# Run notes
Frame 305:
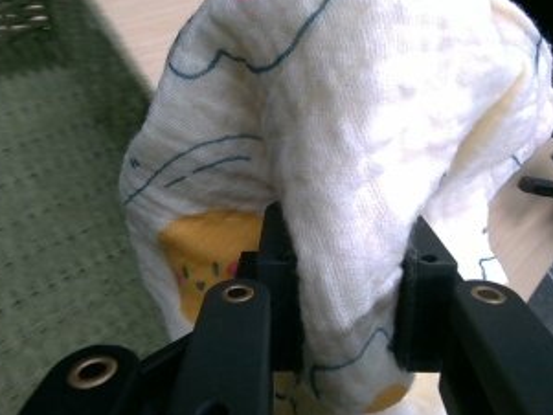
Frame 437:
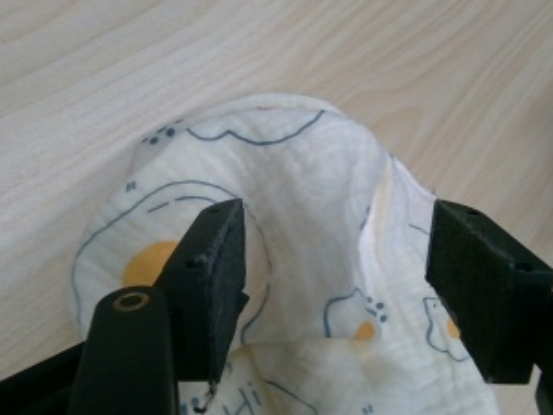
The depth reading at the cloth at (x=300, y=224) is 12.1 cm.
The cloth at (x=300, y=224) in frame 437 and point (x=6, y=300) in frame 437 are 10.2 cm apart.
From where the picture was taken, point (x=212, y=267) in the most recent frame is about 7.4 cm away.
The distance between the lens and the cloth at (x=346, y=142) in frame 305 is 7.6 cm.
